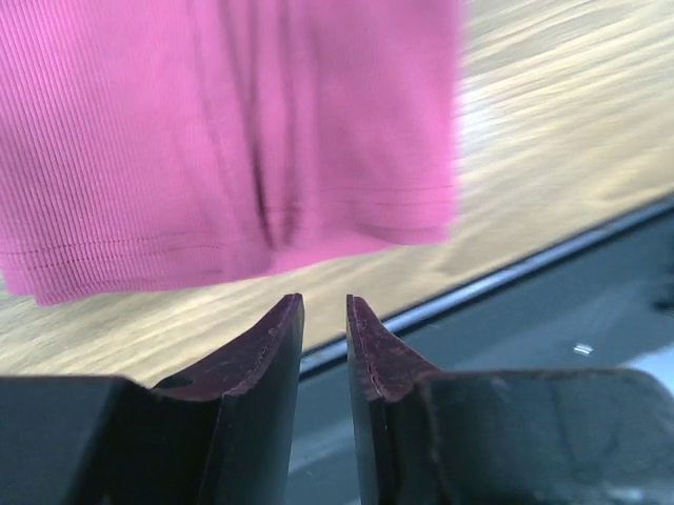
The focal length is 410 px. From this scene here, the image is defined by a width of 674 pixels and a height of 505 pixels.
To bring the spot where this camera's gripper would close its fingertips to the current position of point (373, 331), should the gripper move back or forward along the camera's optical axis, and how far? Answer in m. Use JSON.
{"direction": "back", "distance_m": 0.045}

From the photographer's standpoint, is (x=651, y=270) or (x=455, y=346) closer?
(x=455, y=346)

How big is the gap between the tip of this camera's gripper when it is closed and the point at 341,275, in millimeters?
70

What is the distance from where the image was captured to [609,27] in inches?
8.11

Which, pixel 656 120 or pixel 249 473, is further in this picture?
pixel 656 120

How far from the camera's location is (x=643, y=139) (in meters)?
0.24

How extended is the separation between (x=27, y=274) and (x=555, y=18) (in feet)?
0.86

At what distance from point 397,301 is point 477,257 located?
5.5 cm

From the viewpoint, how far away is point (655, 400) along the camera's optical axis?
33 mm

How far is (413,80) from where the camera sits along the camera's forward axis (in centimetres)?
18.6

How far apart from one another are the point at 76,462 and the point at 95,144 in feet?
0.52

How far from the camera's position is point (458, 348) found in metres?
0.27

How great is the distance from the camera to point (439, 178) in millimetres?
212

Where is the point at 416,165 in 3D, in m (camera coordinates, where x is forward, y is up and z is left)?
(0.205, 0.046, -0.038)

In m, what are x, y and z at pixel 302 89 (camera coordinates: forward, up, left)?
(0.173, 0.071, 0.016)

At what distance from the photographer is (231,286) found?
0.20m

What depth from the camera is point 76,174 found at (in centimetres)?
16.1

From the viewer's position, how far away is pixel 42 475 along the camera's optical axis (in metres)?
0.03

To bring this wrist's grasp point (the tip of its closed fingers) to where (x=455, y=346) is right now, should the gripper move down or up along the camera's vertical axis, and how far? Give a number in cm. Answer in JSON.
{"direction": "down", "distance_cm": 4.1}

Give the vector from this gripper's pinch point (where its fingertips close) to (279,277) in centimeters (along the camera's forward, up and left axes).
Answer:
(5.8, 0.7, 2.5)

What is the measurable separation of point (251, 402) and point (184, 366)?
15.6 cm

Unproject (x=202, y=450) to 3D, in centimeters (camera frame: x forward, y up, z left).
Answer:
(5.5, -2.6, 1.8)

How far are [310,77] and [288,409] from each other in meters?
0.13

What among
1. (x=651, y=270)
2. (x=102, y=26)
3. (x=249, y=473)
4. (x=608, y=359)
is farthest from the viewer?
(x=608, y=359)

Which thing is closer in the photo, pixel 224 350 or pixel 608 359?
pixel 224 350

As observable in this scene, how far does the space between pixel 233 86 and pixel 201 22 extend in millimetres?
24

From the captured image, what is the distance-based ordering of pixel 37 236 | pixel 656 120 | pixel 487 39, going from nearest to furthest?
pixel 37 236
pixel 487 39
pixel 656 120
